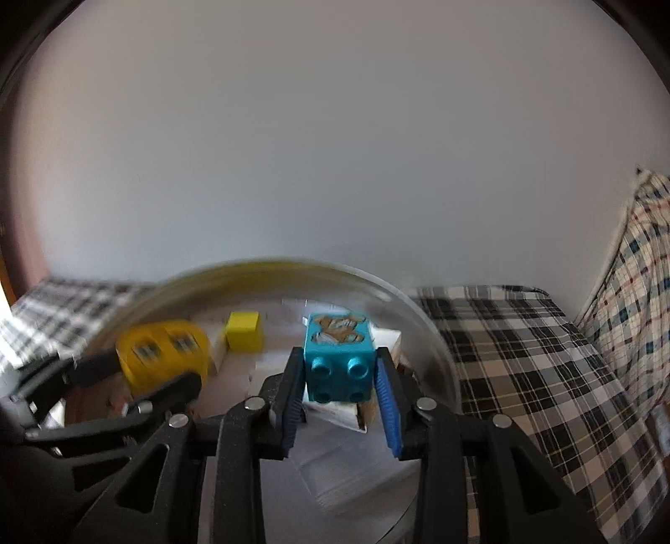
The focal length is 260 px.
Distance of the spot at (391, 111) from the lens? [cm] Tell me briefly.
About 22.4 cm.

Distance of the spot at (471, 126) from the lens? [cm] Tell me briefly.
About 22.3 cm.

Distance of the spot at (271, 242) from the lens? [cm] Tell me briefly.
About 29.4 cm.

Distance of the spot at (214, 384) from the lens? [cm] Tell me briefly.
About 17.2 cm.

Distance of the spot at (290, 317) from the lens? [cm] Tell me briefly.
About 23.4 cm.

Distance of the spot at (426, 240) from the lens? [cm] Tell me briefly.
About 30.0 cm.

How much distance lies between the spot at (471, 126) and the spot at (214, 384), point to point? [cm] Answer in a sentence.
I get 36.7 cm.

